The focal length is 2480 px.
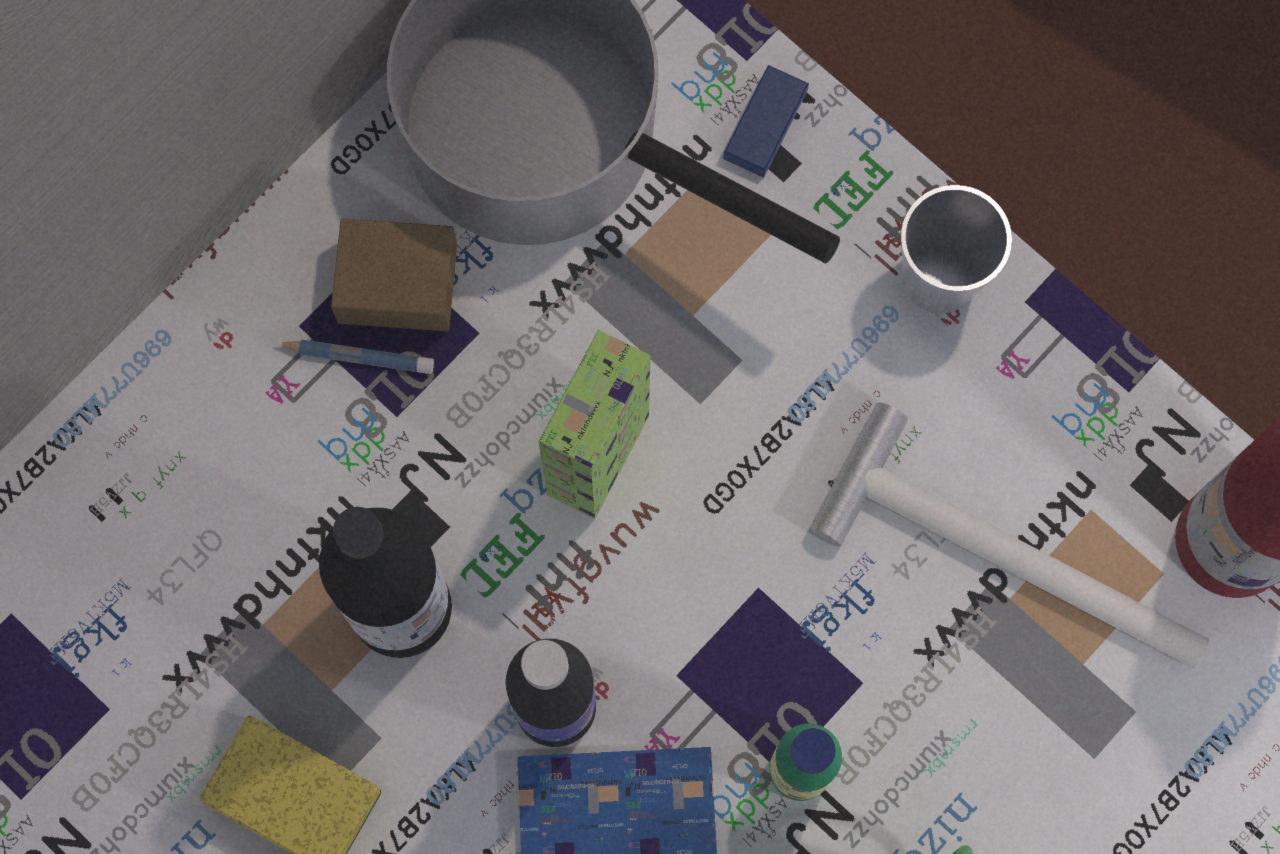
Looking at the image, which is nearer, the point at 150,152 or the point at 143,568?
the point at 150,152

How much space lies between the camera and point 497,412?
1878 mm

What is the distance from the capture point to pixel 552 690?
1626 mm

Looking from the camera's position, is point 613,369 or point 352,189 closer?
point 613,369

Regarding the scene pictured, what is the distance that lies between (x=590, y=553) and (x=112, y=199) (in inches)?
17.26

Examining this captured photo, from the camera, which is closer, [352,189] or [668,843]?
[668,843]

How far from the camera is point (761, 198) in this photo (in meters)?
1.779

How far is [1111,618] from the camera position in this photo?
5.976 ft

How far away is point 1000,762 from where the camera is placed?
1.818 metres

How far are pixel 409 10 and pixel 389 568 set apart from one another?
454 mm

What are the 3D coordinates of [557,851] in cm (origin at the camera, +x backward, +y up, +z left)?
(-179.2, -30.7, 6.0)

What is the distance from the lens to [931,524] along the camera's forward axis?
1.838 meters

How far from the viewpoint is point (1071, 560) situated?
6.078ft

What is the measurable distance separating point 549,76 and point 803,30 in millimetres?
1039

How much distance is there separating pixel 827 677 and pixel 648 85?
0.470 meters

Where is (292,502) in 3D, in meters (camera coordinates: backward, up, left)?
(-1.861, -0.057, 0.261)

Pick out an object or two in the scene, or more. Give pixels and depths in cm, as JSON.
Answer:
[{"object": "hammer", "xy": [983, 539], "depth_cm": 183.0}]

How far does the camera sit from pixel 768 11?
2.928 metres
